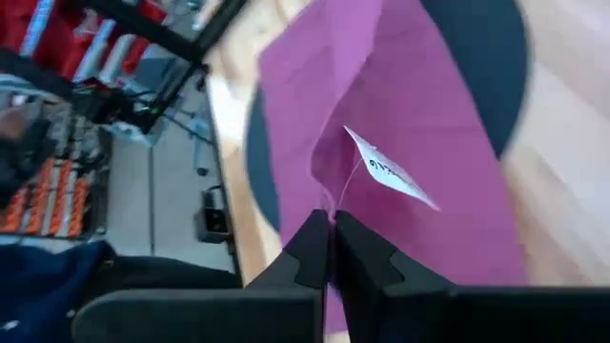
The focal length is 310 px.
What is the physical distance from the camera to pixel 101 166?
128.07 inches

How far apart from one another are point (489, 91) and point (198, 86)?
1.939ft

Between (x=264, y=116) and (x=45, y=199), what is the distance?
386.7 cm

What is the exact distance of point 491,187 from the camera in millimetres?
238

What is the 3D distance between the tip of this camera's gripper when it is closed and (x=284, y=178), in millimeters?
312

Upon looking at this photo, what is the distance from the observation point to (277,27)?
53.2cm

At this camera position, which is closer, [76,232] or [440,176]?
[440,176]

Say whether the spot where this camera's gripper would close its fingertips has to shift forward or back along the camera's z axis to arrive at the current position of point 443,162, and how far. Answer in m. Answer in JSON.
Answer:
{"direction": "forward", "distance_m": 0.145}

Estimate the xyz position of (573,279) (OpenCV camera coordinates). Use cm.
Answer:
(18.1, 7.2, 20.5)

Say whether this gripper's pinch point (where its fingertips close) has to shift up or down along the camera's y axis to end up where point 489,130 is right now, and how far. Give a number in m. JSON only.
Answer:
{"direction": "up", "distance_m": 0.054}

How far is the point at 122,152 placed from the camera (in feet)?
10.395

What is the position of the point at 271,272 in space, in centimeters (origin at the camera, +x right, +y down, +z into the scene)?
(-0.7, 2.0, 6.3)

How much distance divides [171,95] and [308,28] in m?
0.447

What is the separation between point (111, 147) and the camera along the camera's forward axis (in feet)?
11.254

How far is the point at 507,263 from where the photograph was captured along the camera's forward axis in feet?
0.709

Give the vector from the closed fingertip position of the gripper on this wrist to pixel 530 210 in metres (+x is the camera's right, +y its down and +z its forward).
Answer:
(0.160, 0.010, 0.121)

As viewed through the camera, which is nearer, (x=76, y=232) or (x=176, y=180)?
(x=176, y=180)

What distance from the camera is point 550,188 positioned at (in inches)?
8.88

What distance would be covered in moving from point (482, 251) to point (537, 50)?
0.569 feet

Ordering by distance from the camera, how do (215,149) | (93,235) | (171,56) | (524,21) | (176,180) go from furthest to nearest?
(93,235), (176,180), (171,56), (215,149), (524,21)

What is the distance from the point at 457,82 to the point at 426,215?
0.131m

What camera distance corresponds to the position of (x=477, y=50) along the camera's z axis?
28.7cm

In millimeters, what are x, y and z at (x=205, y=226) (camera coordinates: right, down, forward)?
(-137, 76, 433)

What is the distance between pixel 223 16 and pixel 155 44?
155 mm

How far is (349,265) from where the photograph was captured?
0.080 metres

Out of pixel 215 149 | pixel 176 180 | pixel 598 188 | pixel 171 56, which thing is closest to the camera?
pixel 598 188

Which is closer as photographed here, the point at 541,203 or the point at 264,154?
the point at 541,203
